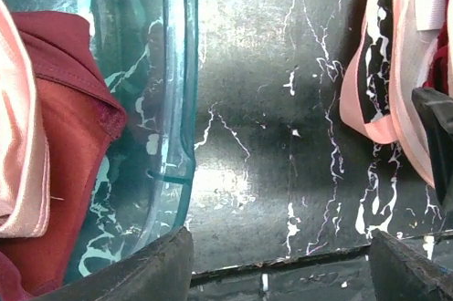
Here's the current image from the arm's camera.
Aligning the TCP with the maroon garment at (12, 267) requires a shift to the left.
